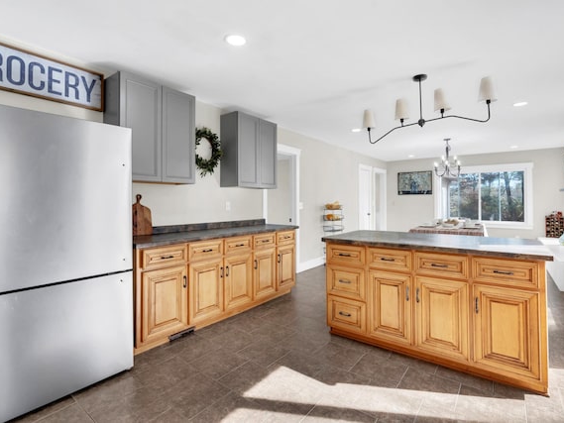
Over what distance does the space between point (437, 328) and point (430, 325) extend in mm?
50

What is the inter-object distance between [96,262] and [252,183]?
2325 millimetres

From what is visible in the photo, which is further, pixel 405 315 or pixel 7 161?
pixel 405 315

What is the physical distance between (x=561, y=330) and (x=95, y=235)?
13.8 feet

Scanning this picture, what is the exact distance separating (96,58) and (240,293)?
8.70ft

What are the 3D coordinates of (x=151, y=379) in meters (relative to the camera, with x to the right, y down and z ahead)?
(-0.94, 1.21, 2.21)

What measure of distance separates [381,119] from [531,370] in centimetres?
348

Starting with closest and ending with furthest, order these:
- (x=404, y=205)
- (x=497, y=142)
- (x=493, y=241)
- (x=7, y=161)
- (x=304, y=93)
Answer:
(x=7, y=161)
(x=493, y=241)
(x=304, y=93)
(x=497, y=142)
(x=404, y=205)

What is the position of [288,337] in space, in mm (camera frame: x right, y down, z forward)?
(63, 1179, 2926)

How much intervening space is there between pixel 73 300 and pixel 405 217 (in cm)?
858

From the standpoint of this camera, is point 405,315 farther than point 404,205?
No

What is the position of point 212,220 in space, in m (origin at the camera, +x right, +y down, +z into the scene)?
(-0.89, 0.11, 3.96)

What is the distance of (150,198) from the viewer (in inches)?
129

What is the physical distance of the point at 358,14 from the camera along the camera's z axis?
209 centimetres

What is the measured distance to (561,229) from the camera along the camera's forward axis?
22.8 feet

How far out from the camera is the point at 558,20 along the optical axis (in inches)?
86.1

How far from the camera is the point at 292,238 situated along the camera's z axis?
4.31 m

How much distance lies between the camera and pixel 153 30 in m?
2.24

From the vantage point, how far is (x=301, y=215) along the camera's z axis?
5.52 metres

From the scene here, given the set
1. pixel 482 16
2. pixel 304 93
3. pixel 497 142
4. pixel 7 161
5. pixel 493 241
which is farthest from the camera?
pixel 497 142

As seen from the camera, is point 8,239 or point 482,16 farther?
point 482,16

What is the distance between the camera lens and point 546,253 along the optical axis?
2.03 meters

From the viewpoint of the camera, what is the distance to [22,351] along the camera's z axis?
180 centimetres
